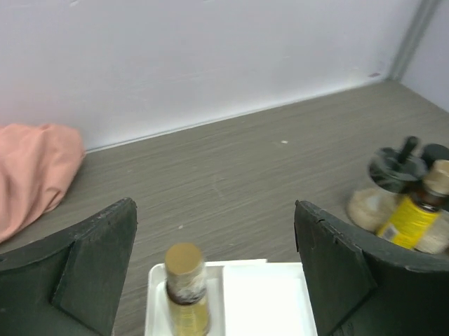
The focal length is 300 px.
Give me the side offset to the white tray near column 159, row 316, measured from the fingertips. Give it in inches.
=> Estimate: 2.6 in left.
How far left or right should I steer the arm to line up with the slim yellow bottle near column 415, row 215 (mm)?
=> Best guess: 227 mm right.
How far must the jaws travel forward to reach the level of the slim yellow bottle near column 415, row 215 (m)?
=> 0.099 m or so.
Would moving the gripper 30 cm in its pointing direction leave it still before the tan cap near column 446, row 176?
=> Nope.
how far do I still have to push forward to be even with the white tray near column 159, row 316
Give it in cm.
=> 0.8 cm more.
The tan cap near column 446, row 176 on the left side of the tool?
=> Nope.
